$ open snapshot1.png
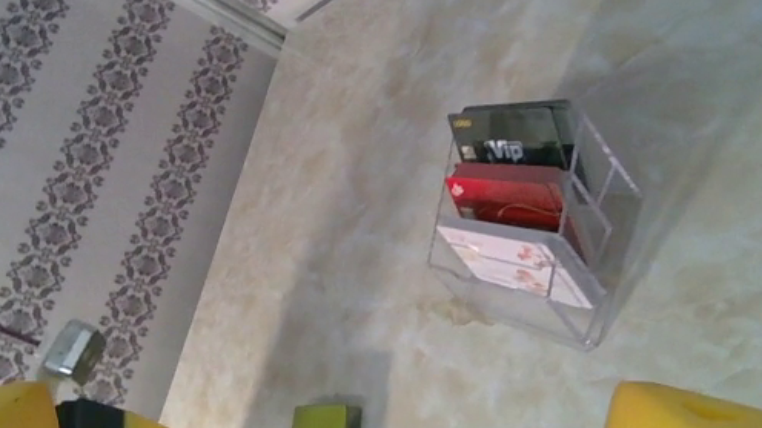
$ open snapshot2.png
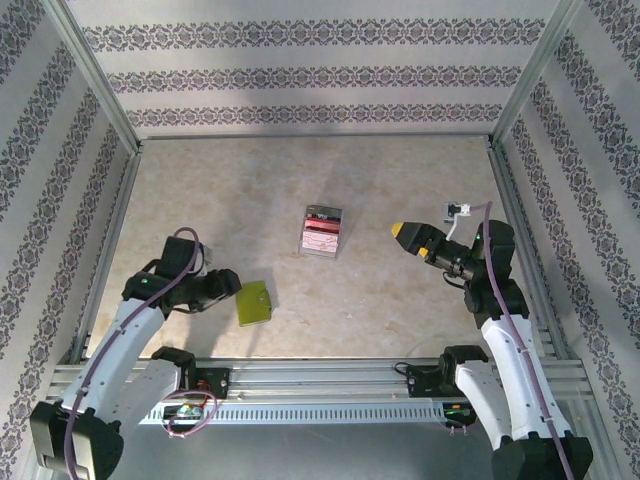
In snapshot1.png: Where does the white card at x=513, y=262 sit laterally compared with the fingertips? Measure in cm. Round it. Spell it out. eleven centimetres right
